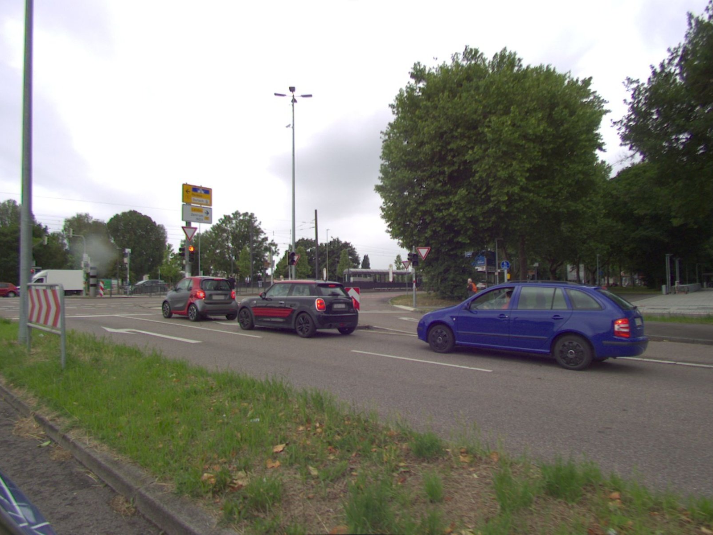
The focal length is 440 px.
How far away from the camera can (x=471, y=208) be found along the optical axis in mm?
27610

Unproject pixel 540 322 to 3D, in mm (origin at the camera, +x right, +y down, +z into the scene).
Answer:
(3145, 910, 7593)

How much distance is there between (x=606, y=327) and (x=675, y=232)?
211 ft

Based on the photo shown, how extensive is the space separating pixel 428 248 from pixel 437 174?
5.16 metres

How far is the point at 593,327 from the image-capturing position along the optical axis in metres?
7.07

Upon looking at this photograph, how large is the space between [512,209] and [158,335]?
22.2 m

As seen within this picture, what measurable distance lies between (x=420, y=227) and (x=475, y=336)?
24.2 meters

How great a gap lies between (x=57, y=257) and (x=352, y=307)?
8641cm

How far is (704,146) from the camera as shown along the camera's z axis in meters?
13.1

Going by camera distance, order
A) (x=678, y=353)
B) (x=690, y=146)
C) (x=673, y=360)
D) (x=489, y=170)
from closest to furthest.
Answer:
(x=673, y=360), (x=678, y=353), (x=690, y=146), (x=489, y=170)

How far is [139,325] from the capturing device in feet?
44.7

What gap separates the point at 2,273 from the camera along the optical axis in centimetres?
7120

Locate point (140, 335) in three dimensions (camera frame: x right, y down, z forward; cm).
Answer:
(-525, 162, 1082)

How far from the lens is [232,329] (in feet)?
42.0

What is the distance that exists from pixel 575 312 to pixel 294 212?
25364mm

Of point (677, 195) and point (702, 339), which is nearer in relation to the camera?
point (702, 339)

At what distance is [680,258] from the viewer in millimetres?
61863

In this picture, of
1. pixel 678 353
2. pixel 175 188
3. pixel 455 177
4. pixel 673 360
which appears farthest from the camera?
pixel 455 177

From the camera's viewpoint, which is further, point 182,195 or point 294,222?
point 294,222

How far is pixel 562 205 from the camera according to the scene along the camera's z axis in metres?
36.6

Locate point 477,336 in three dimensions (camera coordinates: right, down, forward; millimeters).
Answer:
(2270, 1260, 8306)

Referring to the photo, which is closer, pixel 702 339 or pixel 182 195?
pixel 702 339

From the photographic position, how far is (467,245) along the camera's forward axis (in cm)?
2985
